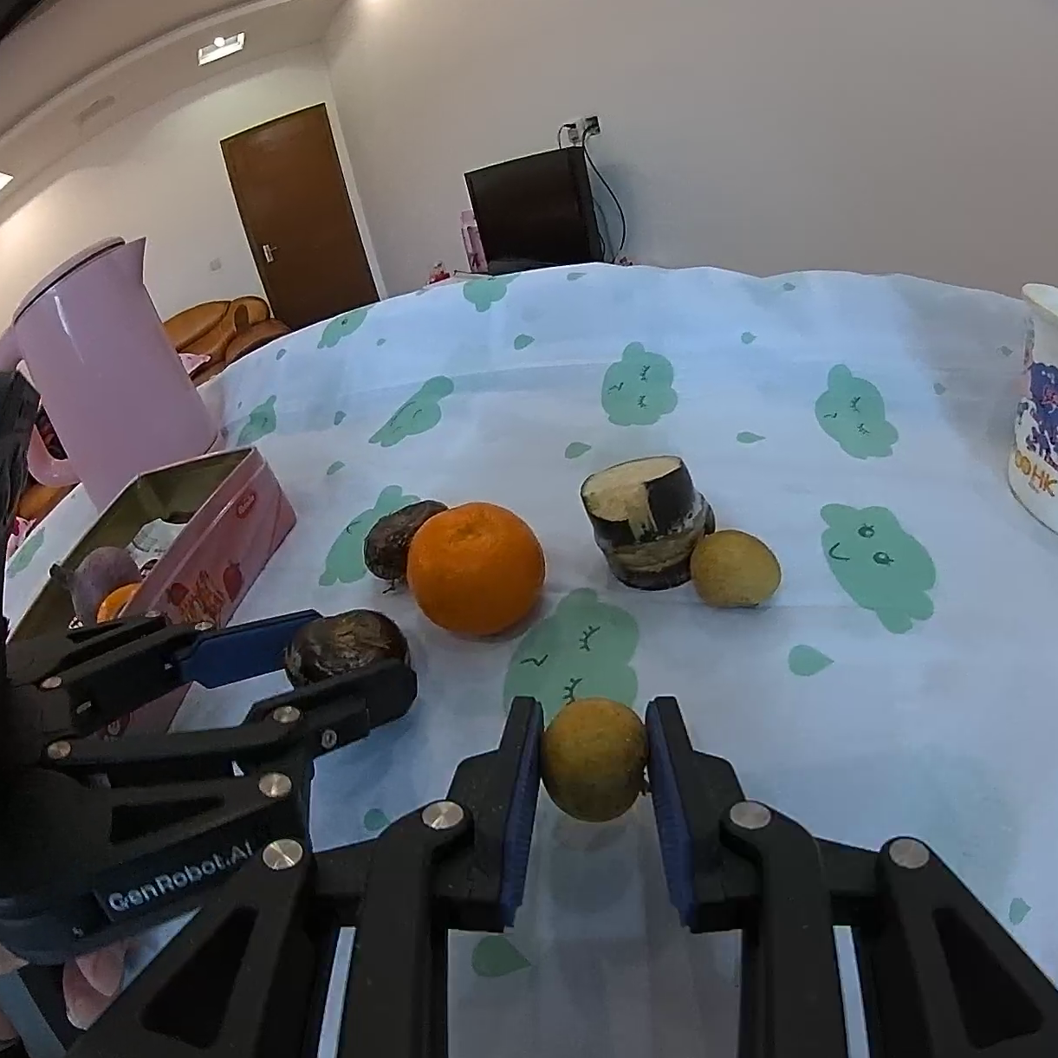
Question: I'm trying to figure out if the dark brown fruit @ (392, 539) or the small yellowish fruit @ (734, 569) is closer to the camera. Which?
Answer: small yellowish fruit

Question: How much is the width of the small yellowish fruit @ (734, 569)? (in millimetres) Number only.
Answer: 30

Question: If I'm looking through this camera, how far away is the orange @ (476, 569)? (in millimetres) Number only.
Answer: 164

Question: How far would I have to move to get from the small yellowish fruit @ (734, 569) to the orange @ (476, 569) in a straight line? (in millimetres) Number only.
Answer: 81

